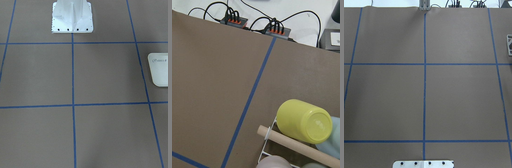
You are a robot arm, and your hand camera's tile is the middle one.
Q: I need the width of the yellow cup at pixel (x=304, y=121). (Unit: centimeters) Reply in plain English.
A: To fit around the yellow cup at pixel (x=304, y=121), the fingers should spread 6.0 centimeters.
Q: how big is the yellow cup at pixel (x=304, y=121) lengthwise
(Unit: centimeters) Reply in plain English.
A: A ruler laid along the yellow cup at pixel (x=304, y=121) would read about 10.3 centimeters.
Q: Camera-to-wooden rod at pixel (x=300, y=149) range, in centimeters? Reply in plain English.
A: The wooden rod at pixel (x=300, y=149) has a depth from the camera of 22.2 centimeters.
